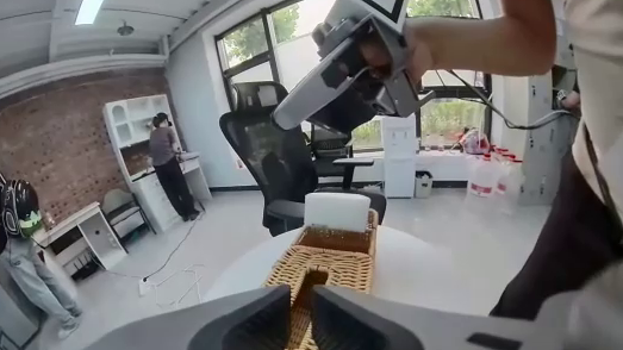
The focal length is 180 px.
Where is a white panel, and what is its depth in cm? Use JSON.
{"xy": [338, 210], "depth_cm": 28.2}
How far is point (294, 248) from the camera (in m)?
0.274
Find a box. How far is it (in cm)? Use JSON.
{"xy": [323, 272], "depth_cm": 22.3}
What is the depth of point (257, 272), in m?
0.363
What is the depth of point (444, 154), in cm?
171.1
